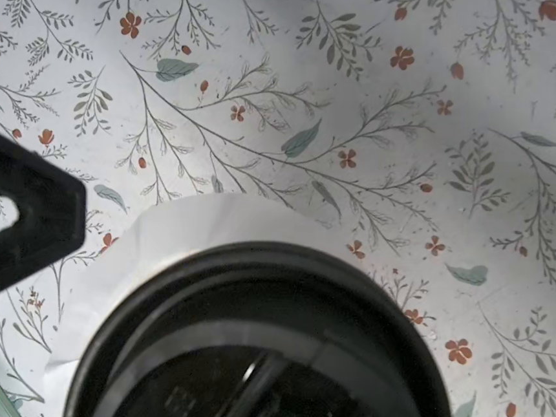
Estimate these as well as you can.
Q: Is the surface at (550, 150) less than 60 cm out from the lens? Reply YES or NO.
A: YES
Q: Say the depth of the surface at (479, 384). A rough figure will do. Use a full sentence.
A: The picture puts the surface at (479, 384) at a depth of 29 cm.
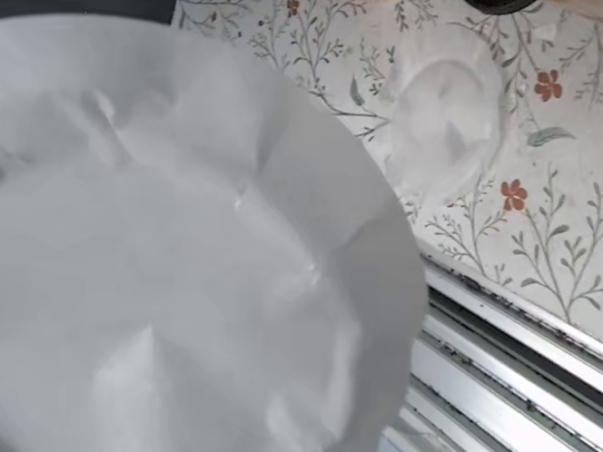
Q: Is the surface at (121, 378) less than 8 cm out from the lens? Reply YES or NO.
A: NO
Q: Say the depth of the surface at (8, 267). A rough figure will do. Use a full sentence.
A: The picture puts the surface at (8, 267) at a depth of 12 cm.
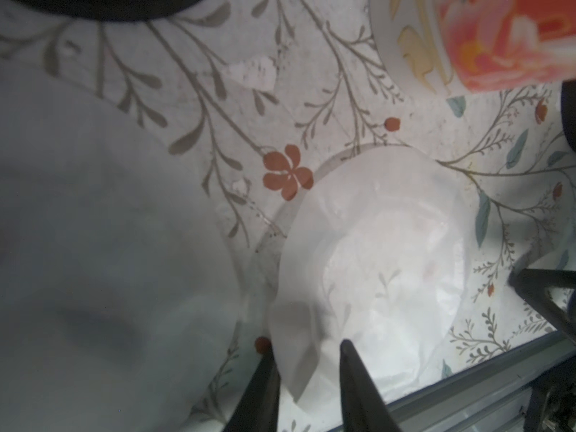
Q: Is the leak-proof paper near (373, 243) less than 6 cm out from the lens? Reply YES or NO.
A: NO
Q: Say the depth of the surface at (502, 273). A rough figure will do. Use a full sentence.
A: The picture puts the surface at (502, 273) at a depth of 14 cm.
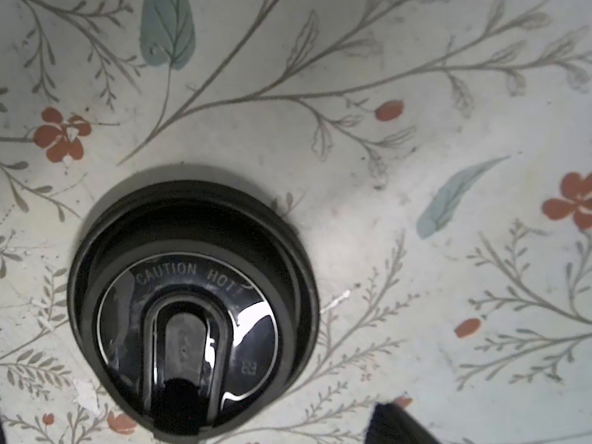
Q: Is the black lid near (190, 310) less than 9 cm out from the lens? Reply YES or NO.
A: NO
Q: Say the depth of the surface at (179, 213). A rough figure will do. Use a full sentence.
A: The picture puts the surface at (179, 213) at a depth of 13 cm.
